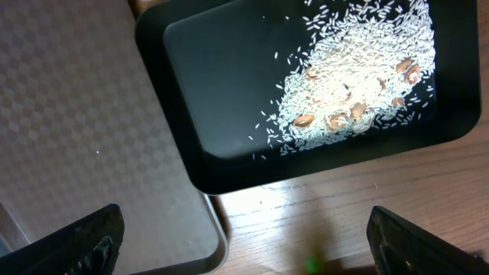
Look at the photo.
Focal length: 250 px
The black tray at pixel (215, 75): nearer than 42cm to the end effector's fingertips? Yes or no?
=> yes
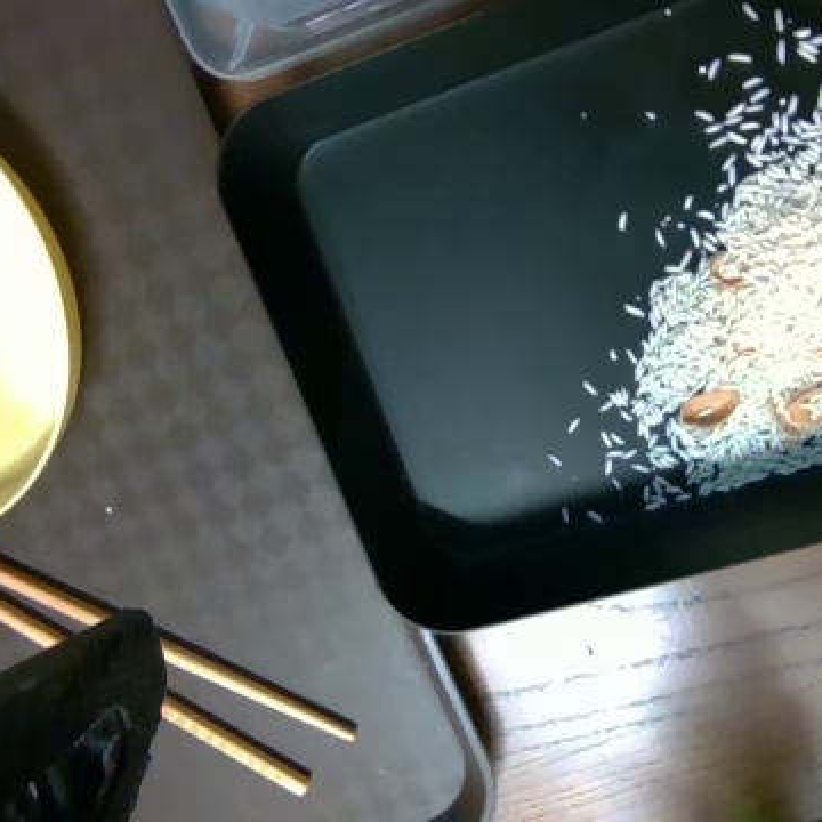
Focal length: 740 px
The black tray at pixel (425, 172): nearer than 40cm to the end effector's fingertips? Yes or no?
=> yes
